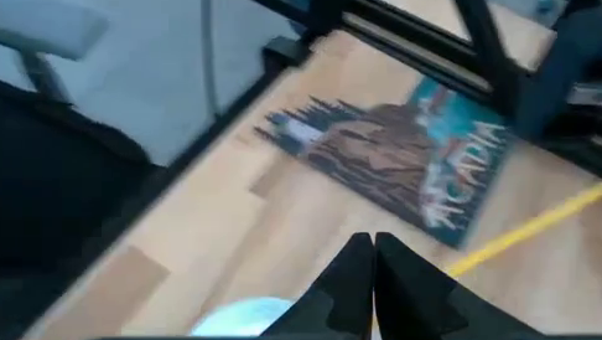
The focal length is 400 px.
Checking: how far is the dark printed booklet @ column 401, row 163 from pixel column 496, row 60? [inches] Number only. 5.0
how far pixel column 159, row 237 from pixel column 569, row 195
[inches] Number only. 14.4
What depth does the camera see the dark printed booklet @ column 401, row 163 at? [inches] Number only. 14.3
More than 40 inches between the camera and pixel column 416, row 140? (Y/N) N
